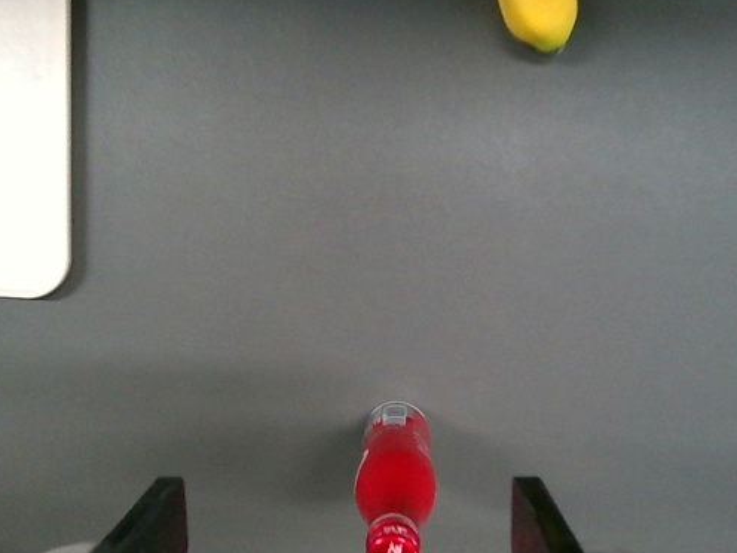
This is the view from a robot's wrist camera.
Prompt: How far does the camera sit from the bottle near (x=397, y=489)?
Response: 330 mm.

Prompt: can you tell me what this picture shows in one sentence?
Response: a gripper's two dark fingers are at the bottom of a view of a grey surface, with a red bottle between them, a yellow lemon-like object at the top and part of a flat white object with rounded corners on the left.

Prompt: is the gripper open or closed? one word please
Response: open

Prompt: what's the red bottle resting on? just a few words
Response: a plain grey surface

